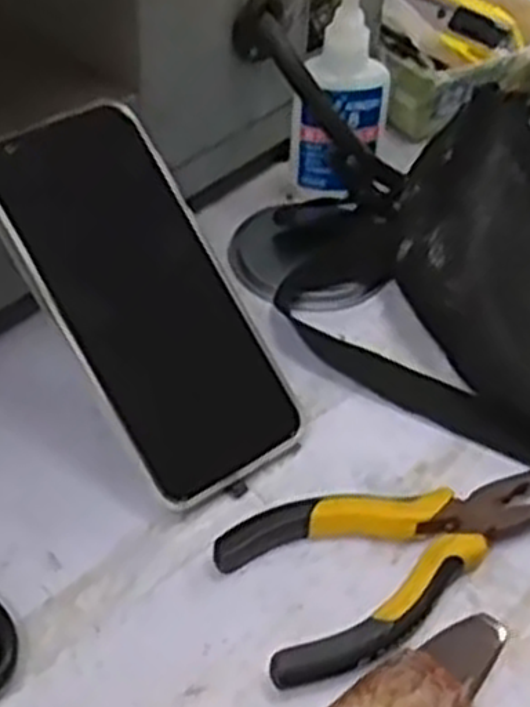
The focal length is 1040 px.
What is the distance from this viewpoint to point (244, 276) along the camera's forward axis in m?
0.521

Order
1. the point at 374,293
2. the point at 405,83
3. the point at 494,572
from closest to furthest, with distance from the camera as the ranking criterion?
1. the point at 494,572
2. the point at 374,293
3. the point at 405,83

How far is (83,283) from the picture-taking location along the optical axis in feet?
1.372

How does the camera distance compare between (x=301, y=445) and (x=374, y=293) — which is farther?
(x=374, y=293)

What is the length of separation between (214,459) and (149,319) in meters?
0.063

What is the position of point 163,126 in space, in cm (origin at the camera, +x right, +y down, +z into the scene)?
(-4.7, -10.5, 49.6)

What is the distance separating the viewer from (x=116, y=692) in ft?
1.188

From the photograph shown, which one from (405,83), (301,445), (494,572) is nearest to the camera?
(494,572)

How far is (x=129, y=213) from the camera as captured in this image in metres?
0.437

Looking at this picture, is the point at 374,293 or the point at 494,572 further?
the point at 374,293

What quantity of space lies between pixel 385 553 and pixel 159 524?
0.092m

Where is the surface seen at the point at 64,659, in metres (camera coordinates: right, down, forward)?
(-0.073, 0.111, 0.370)

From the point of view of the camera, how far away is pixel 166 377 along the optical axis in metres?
0.422

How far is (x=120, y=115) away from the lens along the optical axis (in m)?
0.449

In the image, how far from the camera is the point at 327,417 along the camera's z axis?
46.0 centimetres

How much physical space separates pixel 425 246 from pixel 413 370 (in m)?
0.058

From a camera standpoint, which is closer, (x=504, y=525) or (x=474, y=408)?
(x=504, y=525)

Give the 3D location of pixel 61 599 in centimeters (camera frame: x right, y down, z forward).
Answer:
(-7.7, 9.4, 38.9)

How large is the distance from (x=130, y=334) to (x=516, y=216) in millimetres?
173

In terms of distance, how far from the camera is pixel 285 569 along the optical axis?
40.2 cm

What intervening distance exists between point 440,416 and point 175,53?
0.201 metres

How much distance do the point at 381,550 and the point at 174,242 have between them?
0.507ft

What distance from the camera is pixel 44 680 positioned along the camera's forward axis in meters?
0.364
